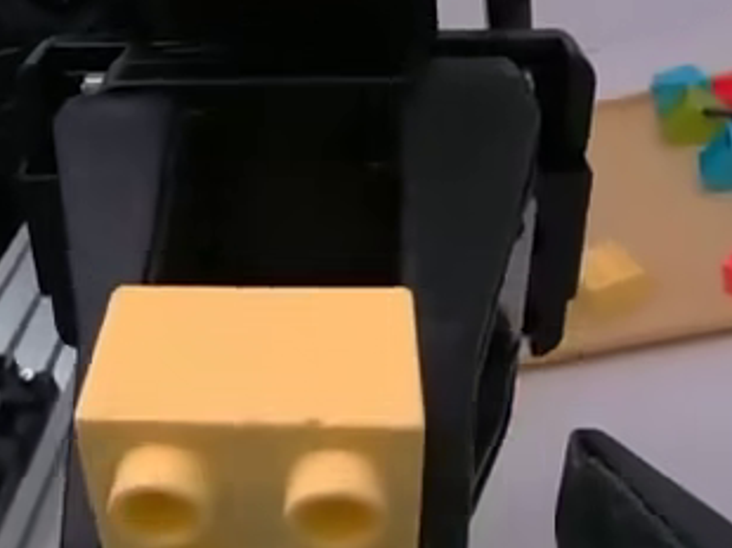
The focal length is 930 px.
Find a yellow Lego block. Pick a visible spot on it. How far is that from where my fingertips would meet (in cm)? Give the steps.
Where the fingertips would meet: pixel (252, 487), depth ≈ 9.5 cm
Yellow Lego block: pixel (251, 421), depth ≈ 8.3 cm
Forward = object depth - fingertip depth = 8.3 - 9.5 = -1.2 cm
Right of the fingertips ≈ 0.0 cm
Down from the fingertips ≈ -1.0 cm
Distance = √(forward² + right² + down²) = √((-1.2)² + 0.0² + (-1.0)²) = 1.6 cm
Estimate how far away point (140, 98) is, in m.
0.15
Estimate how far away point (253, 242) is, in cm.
15.9
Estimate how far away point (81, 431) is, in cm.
8.6
